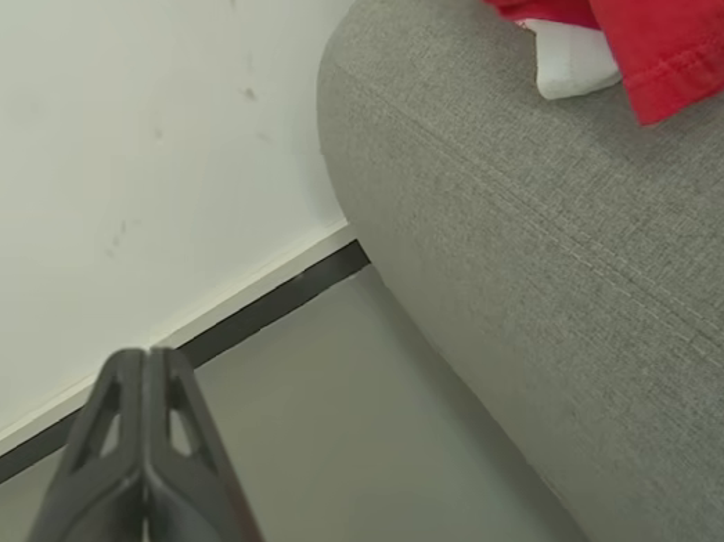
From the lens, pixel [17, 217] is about 61.2 cm away.
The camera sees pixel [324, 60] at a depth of 50.8 cm.
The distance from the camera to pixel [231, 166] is 67.7 cm.
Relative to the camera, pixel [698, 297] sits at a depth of 25.3 cm.
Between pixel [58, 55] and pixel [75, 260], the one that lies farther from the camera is pixel [75, 260].
